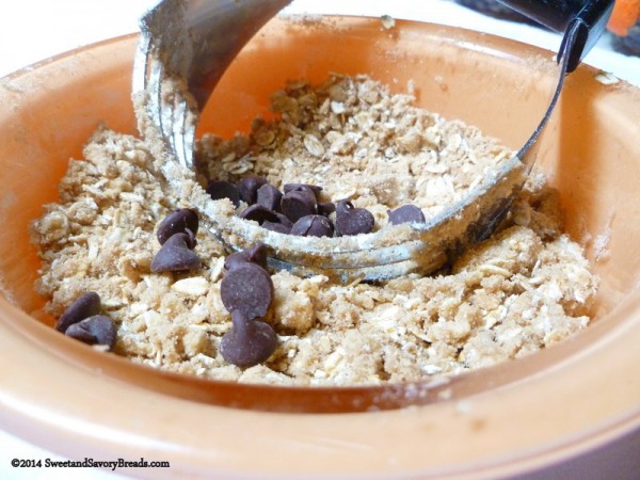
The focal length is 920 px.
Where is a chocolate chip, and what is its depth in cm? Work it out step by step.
Location: (246, 290)
Edge pixels: (228, 271), (267, 309)
Apparent span = sqrt((267 - 228)^2 + (309 - 271)^2) = 54 px
True span ≈ 1.1 cm
Depth = focal length * true span / apparent span = 920 * 1.1 / 54 = 18.7 cm
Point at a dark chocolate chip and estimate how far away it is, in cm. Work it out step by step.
Location: (248, 341)
Edge pixels: (220, 348), (275, 336)
Apparent span = sqrt((275 - 220)^2 + (348 - 336)^2) = 56 px
True span ≈ 1.1 cm
Depth = focal length * true span / apparent span = 920 * 1.1 / 56 = 18.1 cm
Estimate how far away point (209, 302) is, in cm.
18.8
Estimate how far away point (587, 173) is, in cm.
20.9
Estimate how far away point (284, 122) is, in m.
0.253
